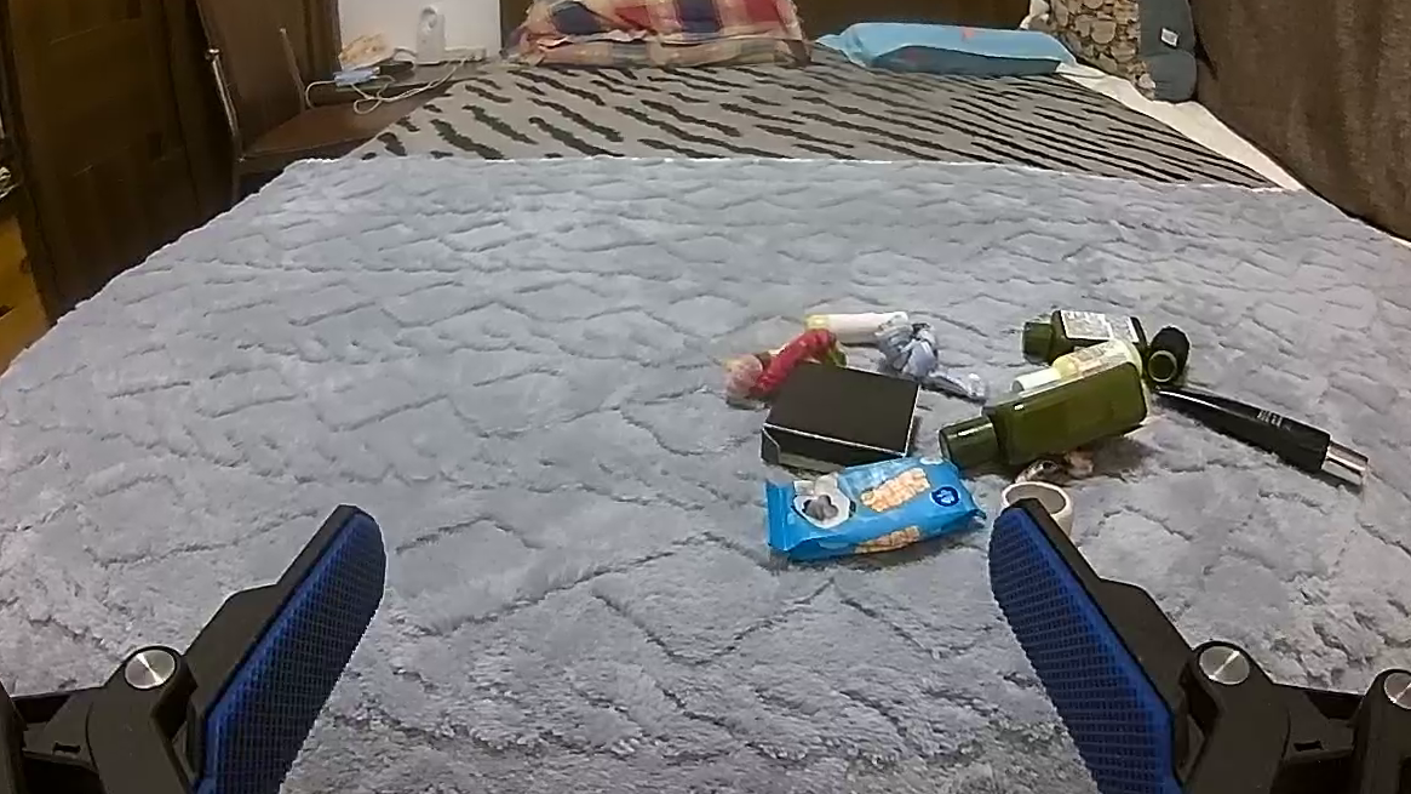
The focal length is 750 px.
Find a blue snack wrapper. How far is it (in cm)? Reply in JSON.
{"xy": [867, 508], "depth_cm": 30.6}
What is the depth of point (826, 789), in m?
0.218
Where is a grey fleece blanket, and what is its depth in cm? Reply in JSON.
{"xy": [474, 369], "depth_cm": 43.6}
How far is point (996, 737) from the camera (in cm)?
22.1
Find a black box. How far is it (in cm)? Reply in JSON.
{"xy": [843, 417], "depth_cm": 36.4}
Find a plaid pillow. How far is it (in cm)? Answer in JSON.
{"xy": [667, 11], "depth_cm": 158.8}
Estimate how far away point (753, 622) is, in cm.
27.1
